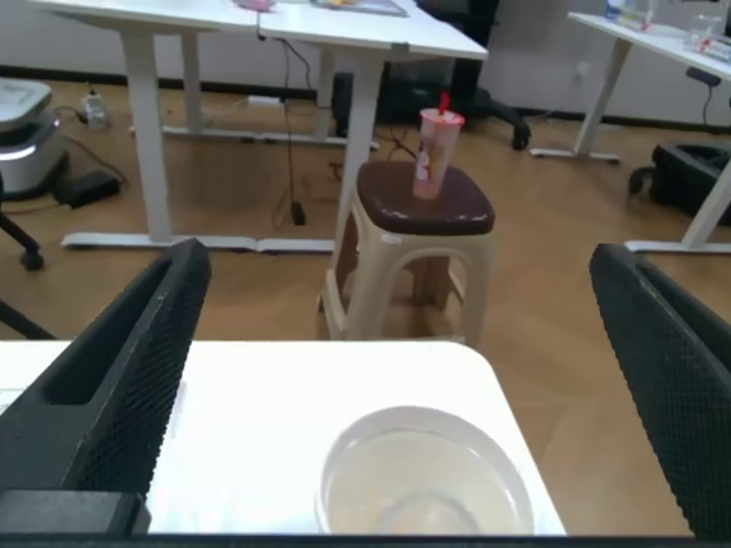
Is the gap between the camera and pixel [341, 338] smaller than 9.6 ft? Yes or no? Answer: Yes.
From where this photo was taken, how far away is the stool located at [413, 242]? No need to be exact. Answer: Estimated at 3 ft.
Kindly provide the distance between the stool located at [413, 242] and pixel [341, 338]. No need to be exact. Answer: That's roughly 1 ft.
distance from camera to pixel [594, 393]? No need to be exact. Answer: 4 ft from the camera.
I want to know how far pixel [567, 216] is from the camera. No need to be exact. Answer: 7 ft from the camera.
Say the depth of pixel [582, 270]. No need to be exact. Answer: It's roughly 6 ft from the lens.
